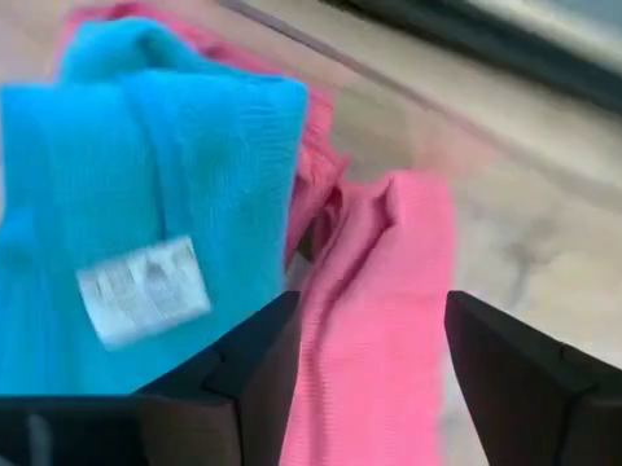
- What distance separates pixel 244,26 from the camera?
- 0.210 m, roughly.
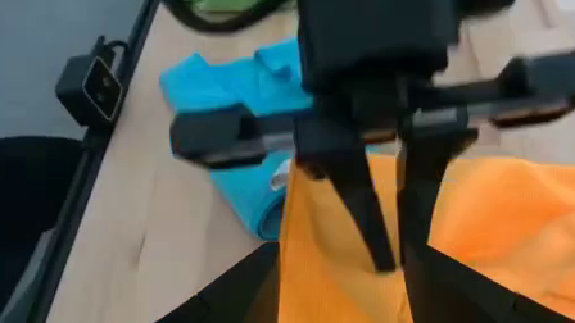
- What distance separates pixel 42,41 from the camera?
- 2.013 m, roughly.
